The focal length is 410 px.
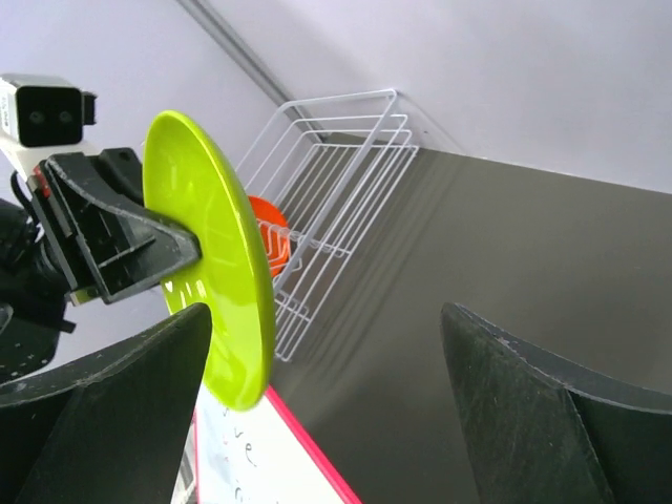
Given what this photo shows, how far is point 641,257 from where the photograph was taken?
36.7 centimetres

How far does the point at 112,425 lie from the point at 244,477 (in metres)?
0.302

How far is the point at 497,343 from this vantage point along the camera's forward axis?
103 millimetres

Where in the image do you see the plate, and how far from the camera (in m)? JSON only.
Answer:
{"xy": [205, 252], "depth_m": 0.233}

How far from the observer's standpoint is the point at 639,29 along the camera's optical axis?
27.5cm

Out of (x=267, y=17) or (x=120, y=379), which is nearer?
(x=120, y=379)

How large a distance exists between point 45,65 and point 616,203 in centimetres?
78.9

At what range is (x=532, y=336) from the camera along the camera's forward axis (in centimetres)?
39.1

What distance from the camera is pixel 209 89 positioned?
2.461ft

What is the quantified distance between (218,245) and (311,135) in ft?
2.323

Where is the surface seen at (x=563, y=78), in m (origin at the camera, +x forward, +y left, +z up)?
(0.350, -0.196, 0.153)

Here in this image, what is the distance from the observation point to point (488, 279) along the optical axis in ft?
1.475

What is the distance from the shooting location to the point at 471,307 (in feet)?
1.463

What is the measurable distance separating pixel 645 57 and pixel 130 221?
14.49 inches

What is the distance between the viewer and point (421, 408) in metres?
0.423

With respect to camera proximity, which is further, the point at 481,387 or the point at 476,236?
the point at 476,236

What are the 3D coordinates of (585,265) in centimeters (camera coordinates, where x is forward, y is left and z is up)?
(39.4, -24.1, -0.9)

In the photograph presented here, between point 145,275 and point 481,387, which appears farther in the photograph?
point 145,275
